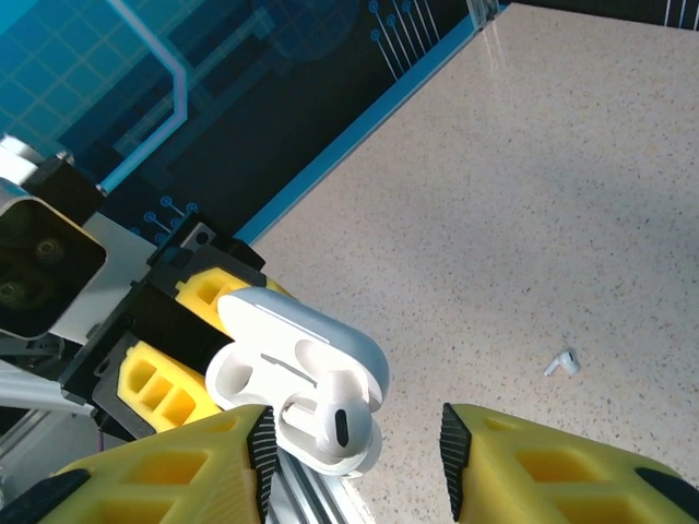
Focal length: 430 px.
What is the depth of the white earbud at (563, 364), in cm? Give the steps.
Real span ≈ 3.3 cm
Edges: (544, 374), (576, 359)
Span in the image = sqrt((576 - 544)^2 + (374 - 359)^2) = 35 px
Depth = focal length * real span / span in the image = 430 * 3.3 / 35 = 40.5 cm
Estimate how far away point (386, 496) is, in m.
0.435
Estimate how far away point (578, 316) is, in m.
0.436
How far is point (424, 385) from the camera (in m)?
0.474
